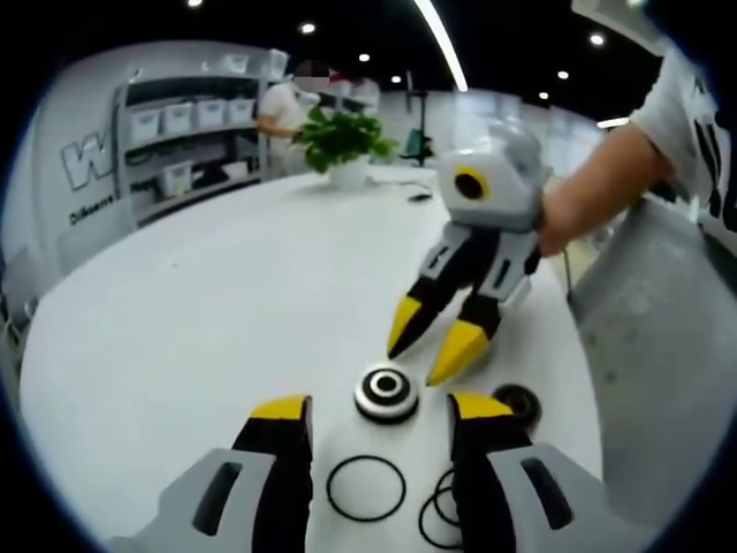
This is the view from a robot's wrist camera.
Assess if pixel <255, 249> is at a larger distance from the camera than pixel <371, 394>. (Y/N) Answer: Y.
Assess if pixel <346, 489> is at a larger distance from the camera than the metal wheel at <386, 391>. (Y/N) Answer: N.
Assess if pixel <324, 263> is at a larger distance from the camera than pixel <199, 180>. (Y/N) Answer: N.
Assess if pixel <304, 184> is at a larger distance from the camera than pixel <351, 406>. (Y/N) Answer: Y.
From pixel <351, 406>, how far is the metal wheel at <386, 391>? In m, please. Use a full sentence. Answer: The estimated distance from the metal wheel at <386, 391> to pixel <351, 406> is 0.030 m.
